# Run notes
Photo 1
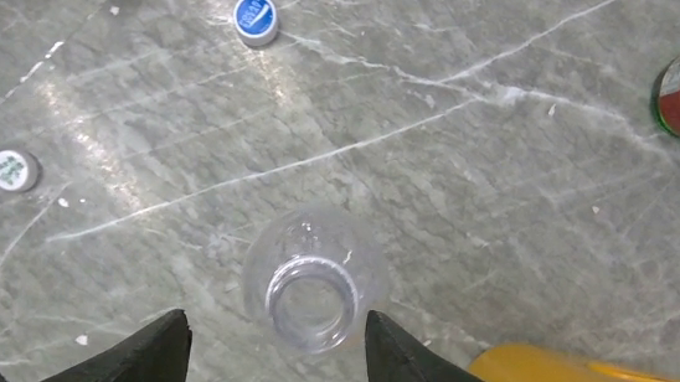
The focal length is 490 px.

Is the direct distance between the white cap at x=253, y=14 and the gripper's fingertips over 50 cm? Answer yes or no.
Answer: No.
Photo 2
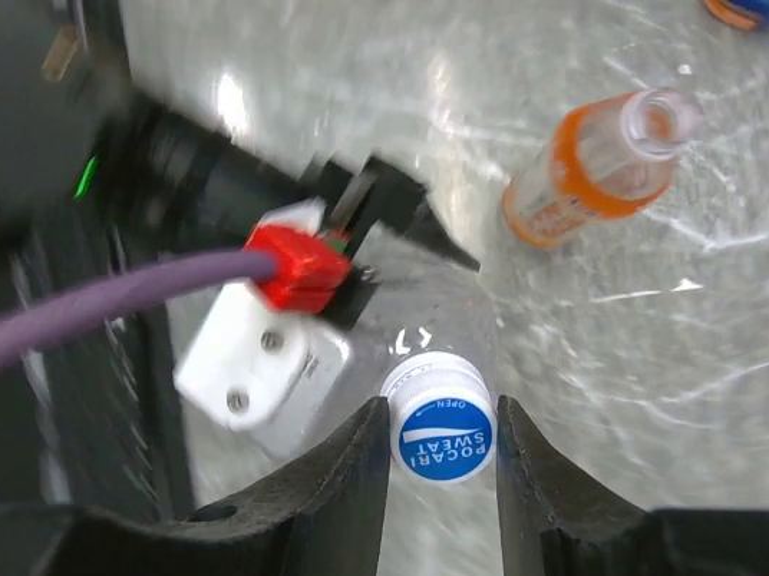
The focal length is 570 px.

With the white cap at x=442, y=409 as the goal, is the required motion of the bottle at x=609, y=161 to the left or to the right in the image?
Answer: left
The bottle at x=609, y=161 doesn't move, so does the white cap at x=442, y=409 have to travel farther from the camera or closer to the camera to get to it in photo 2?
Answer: farther
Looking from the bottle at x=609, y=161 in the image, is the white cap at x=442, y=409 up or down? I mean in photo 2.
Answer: down
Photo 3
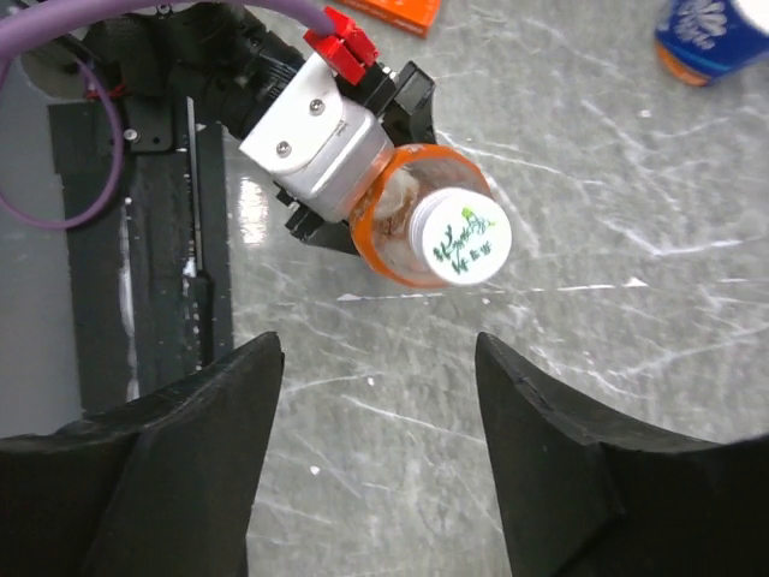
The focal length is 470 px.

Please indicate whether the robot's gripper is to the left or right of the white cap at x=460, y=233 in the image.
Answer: left
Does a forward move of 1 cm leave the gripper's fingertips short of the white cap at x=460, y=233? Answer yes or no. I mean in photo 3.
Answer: Yes.
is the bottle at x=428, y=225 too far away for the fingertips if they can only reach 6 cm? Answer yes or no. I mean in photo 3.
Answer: No.
